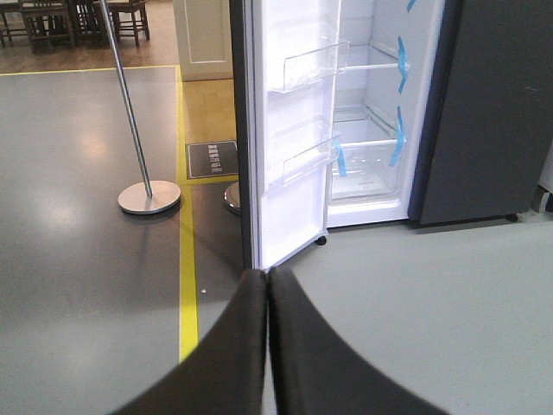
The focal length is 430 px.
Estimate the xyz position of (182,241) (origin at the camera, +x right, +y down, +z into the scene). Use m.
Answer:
(-0.321, 0.200, 1.649)

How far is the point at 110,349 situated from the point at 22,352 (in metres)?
0.25

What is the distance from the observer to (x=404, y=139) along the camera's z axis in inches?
62.28

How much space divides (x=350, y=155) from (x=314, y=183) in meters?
0.24

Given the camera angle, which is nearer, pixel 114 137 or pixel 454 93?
pixel 454 93

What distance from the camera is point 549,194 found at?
1.75m

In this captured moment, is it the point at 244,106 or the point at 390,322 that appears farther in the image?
the point at 390,322

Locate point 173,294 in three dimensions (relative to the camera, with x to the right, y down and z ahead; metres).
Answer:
(-0.302, 0.340, 1.397)

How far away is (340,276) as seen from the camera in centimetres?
145.3

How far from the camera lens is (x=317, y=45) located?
3.859 ft

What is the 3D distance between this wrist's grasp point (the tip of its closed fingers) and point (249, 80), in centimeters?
98.1

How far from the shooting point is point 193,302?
1.36 meters

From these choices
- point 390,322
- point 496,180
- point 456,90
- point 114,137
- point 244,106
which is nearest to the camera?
point 244,106

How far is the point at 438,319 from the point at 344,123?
903mm

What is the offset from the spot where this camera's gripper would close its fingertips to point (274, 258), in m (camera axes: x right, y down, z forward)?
(0.027, 0.193, 1.279)

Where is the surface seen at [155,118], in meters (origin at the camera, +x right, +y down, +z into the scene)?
(-0.739, -0.484, 2.873)

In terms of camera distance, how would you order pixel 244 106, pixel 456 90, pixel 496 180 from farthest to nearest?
pixel 496 180 > pixel 456 90 > pixel 244 106

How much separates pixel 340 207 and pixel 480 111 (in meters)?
0.58

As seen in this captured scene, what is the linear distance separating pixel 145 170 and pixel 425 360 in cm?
128.3

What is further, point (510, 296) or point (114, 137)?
point (114, 137)

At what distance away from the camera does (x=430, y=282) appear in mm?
1416

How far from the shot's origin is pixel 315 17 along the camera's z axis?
44.74 inches

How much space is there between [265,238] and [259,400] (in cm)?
126.2

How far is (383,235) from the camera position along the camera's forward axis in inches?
64.92

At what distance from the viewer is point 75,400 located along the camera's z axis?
1.08 meters

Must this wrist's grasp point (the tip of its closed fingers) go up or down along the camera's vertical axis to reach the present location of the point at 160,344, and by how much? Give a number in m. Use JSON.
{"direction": "down", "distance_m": 0.410}

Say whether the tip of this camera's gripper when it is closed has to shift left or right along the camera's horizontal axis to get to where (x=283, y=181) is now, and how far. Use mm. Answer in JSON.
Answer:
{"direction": "right", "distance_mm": 51}
